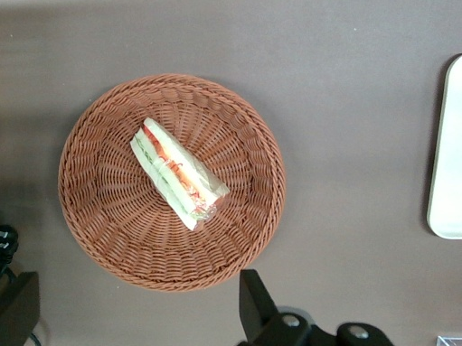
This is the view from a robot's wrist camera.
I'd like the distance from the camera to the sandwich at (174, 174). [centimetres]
around 39.6 centimetres
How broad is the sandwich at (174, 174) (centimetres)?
around 5.5 centimetres
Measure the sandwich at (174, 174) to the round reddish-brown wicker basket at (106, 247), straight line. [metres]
around 0.175 metres
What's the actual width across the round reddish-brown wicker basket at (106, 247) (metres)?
around 0.291 metres
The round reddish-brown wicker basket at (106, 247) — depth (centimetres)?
around 48.7 centimetres
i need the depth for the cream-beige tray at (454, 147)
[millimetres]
around 485 millimetres
